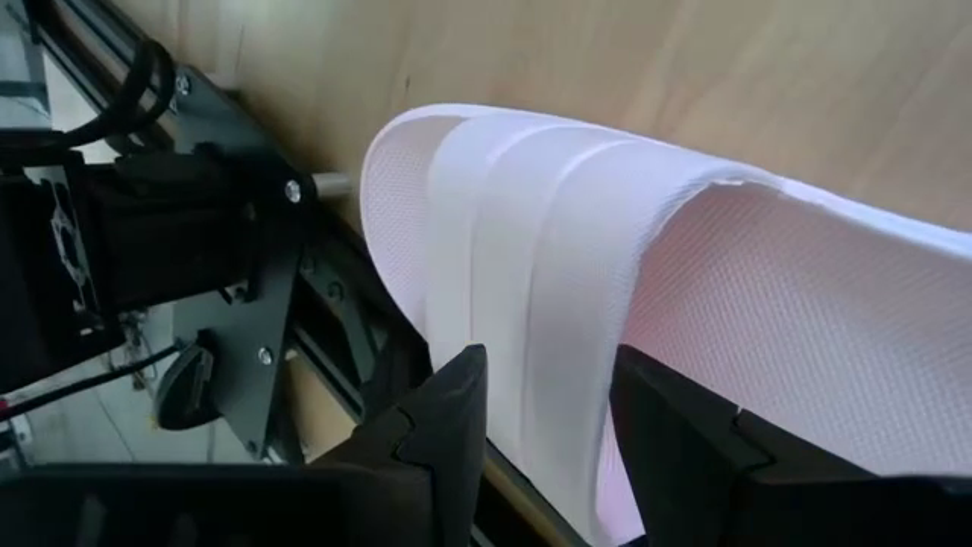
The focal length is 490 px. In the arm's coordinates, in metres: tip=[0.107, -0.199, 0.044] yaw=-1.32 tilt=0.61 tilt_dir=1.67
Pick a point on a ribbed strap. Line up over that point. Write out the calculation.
Ribbed strap: pixel (549, 304)
Spot straight below the gripper: (536, 364)
Error right in the image ≈ 0.003 m
Error up in the image ≈ 0.015 m
Image right, in the arm's axes = (cos(yaw), sin(yaw)) = (cos(-1.32), sin(-1.32)) = (0.248, -0.969)
Image up, in the arm's axes = (-sin(yaw), cos(yaw)) = (0.969, 0.248)
Move = error right · image right + error up · image up = 0.003 · (0.248, -0.969) + 0.015 · (0.969, 0.248) = (0.015, 0.001) m
Target = tip + move = (0.107, -0.199) + (0.015, 0.001) = (0.122, -0.198) m
Distance to move = √(0.015² + 0.001²) = 0.015 m
Lined up before moving (within 0.02 m)? 0.015 < 0.02, so yes
